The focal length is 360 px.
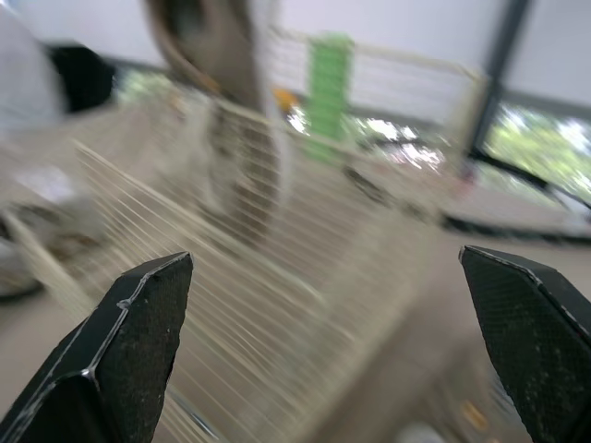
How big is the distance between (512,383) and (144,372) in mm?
78

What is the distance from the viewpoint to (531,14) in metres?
0.615

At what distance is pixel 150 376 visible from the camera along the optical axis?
0.240 feet

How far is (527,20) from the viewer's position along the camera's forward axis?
24.46 inches

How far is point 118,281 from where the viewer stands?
74mm

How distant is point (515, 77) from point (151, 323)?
0.812 m

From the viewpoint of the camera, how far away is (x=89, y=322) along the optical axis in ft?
0.210

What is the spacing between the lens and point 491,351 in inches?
3.38

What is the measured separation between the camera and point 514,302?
0.076 metres

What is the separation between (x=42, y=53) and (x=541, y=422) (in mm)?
1061

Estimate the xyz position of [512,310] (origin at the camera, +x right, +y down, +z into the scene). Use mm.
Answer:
(47, 19, 77)

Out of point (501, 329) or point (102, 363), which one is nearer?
point (102, 363)

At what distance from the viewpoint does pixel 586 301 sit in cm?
6.7

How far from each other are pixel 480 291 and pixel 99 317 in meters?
0.089

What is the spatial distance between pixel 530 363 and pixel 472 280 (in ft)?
0.097

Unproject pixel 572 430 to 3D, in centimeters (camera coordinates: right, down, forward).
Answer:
(4.9, 3.6, 6.2)

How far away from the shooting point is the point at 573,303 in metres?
0.066

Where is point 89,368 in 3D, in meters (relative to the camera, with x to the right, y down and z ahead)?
(-0.033, 0.023, 0.056)
